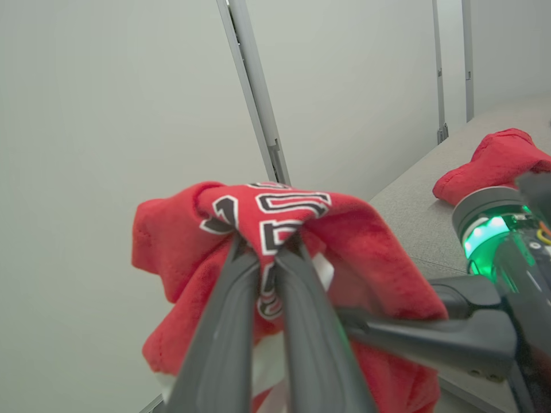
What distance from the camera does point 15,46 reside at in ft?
1.33

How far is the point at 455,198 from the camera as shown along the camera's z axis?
1.539 feet

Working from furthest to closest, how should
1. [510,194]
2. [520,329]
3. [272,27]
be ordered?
[272,27], [510,194], [520,329]

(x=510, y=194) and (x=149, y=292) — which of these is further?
(x=149, y=292)

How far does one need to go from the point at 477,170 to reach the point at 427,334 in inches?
17.32

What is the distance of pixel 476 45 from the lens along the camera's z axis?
1.17 m

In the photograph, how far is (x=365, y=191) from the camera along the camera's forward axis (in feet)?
3.61

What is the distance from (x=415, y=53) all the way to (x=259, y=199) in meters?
1.42

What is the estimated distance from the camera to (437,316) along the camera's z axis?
11.0 centimetres

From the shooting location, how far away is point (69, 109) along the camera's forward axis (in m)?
0.47

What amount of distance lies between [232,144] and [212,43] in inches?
8.96

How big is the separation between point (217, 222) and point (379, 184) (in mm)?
1163

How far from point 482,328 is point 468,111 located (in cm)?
163.2

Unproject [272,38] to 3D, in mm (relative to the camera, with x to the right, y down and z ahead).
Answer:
(-7, -435, 705)

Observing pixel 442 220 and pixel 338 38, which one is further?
pixel 338 38

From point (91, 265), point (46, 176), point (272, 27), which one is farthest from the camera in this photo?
point (272, 27)

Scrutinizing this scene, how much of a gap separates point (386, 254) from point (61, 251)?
0.58 metres

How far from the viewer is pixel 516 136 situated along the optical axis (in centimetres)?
44.0

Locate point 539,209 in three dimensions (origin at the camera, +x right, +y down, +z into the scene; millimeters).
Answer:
(80, 1, 82)

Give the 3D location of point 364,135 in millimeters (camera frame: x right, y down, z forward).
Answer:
(334, -268, 1037)

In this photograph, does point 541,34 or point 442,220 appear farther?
point 541,34

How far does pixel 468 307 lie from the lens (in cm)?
11.6

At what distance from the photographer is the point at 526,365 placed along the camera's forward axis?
0.320 feet
